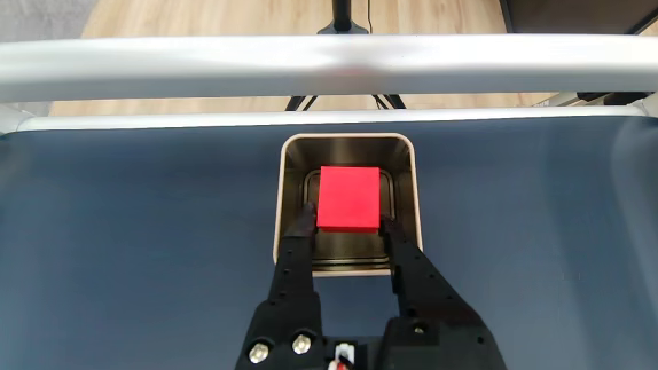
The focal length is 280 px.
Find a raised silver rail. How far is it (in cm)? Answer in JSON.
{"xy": [367, 64], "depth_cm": 16.8}
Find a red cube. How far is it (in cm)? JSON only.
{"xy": [350, 197], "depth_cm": 15.0}
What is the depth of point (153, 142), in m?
0.23
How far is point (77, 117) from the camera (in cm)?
23.8
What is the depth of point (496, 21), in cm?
118.3
